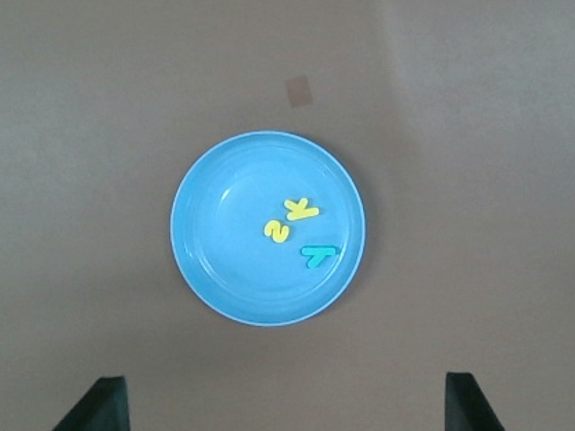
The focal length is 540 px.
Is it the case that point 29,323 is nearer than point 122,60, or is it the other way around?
point 122,60

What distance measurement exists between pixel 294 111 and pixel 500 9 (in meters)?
0.235

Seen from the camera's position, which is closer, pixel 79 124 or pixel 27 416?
pixel 79 124

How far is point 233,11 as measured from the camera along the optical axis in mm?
551

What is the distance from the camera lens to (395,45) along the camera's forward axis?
536 mm

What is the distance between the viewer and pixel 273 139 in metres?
0.544

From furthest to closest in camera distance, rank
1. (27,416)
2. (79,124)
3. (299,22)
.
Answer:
(27,416)
(79,124)
(299,22)

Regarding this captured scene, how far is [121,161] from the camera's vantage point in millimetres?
582

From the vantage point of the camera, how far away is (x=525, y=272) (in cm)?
54.4

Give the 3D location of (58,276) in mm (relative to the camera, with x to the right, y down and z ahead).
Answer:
(-247, 65, 603)

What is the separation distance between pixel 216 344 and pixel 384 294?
187 mm

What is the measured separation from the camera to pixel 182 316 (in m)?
0.592

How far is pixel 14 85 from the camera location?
58.7 cm

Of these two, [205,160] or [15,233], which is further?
[15,233]

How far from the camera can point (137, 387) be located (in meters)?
0.606

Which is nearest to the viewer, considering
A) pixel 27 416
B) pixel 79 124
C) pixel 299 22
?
pixel 299 22

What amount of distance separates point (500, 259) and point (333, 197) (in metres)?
0.185

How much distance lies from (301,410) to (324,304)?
0.128 m

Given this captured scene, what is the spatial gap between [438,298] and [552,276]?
4.69 inches

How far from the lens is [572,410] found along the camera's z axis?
553mm

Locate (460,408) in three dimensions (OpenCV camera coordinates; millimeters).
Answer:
(42, 47, 131)

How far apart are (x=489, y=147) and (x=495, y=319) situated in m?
0.179

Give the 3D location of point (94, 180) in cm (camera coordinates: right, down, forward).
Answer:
(-20.5, -3.8, 58.7)
